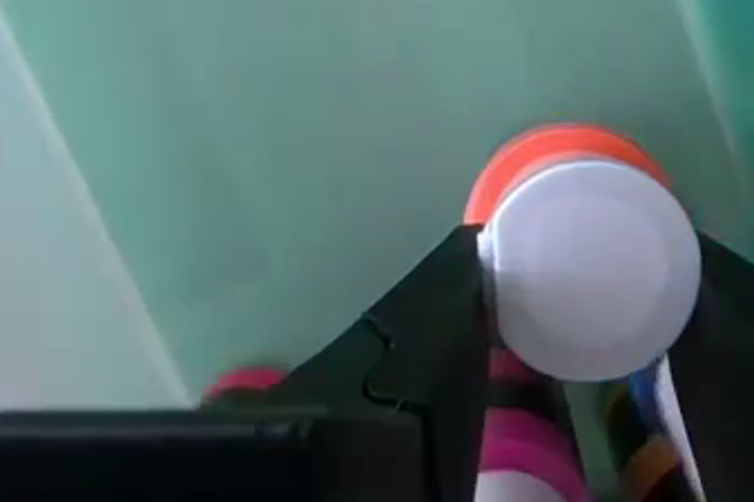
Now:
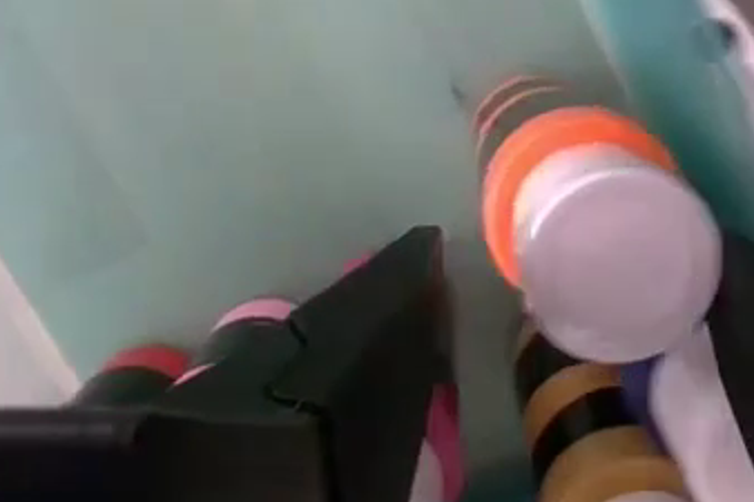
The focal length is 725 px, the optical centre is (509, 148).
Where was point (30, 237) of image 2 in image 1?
[160, 259]
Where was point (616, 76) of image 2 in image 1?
[728, 146]
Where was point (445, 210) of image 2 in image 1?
hidden
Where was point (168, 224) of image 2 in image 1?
[290, 256]
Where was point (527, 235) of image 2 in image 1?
moved
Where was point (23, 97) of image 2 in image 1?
[168, 127]
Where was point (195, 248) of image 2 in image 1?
[313, 281]
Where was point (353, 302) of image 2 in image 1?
on the gripper
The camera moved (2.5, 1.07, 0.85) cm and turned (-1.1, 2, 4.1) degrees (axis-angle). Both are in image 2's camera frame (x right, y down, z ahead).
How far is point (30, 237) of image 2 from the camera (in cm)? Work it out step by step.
Same point in image 1: (160, 259)
Lens distortion: small
Corrected for the turn = (160, 259) rotated by (1.1, -2, -4.1) degrees = (138, 273)
Parallax in x = 138 - 30 = 108 px
Pixels from centre = 138 - 509 = -371 px
Depth = (focal length * move right - pixels from centre * move ahead) / parallax = (725 * 2.5 - (-371) * 0.85) / 108 = (1812.5 - (-315.35)) / 108 = 2127.85 / 108 = 19.7 cm
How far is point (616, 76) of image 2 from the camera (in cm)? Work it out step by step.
Same point in image 1: (728, 146)
Lens distortion: small
Corrected for the turn = (728, 146) rotated by (1.1, -2, -4.1) degrees = (700, 118)
Parallax in x = 700 - 616 = 84 px
Pixels from centre = 700 - 509 = 191 px
Depth = (focal length * move right - pixels from centre * move ahead) / parallax = (725 * 2.5 - 191 * 0.85) / 84 = (1812.5 - 162.35) / 84 = 1650.15 / 84 = 19.6 cm
